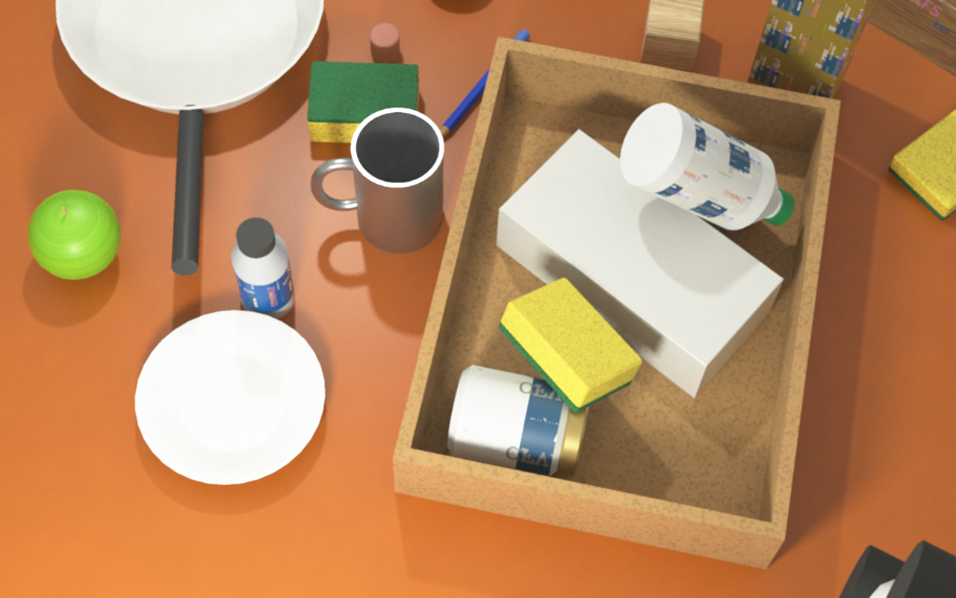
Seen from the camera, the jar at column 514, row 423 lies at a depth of 1.22 metres.
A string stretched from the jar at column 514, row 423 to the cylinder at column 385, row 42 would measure 0.41 metres.
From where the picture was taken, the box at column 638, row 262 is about 1.29 metres away.
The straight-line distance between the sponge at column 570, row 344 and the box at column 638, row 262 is 0.11 metres.
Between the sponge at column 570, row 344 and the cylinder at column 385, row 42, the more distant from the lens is the cylinder.
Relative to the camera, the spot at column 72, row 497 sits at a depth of 1.26 metres.
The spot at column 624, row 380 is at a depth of 1.24 metres.
